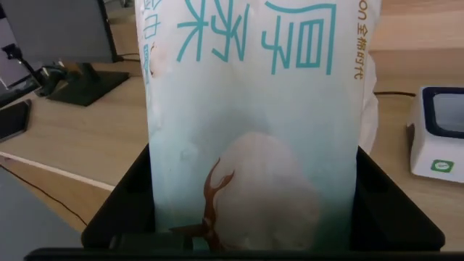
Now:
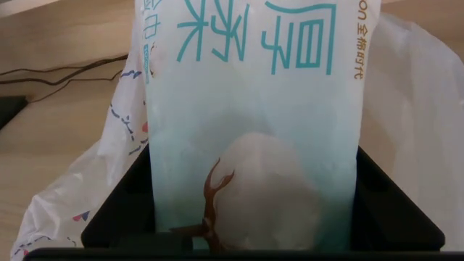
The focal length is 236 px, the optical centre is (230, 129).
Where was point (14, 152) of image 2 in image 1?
[120, 103]
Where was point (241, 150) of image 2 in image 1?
moved
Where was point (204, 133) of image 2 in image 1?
moved
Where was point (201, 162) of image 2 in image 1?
moved
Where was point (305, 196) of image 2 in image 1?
moved
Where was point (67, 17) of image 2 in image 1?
hidden
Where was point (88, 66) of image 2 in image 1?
hidden
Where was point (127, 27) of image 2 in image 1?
hidden
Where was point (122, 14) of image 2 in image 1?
hidden
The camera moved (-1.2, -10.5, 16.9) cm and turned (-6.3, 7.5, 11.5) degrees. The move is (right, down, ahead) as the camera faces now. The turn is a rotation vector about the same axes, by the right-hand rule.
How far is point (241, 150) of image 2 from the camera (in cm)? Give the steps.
Same point in image 1: it moved, so can't triangulate
Depth ~ 7.6 cm
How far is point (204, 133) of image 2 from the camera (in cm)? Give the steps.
Same point in image 1: it moved, so can't triangulate
Depth ~ 7.6 cm
